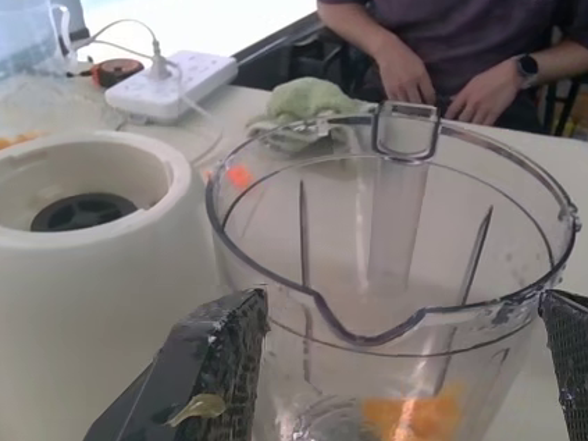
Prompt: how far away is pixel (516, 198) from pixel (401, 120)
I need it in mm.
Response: Roughly 63 mm

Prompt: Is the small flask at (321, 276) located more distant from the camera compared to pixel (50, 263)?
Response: Can't see any small flask

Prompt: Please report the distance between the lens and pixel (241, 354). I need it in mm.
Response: Roughly 86 mm

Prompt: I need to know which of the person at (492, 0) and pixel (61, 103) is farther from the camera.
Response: The person at (492, 0)

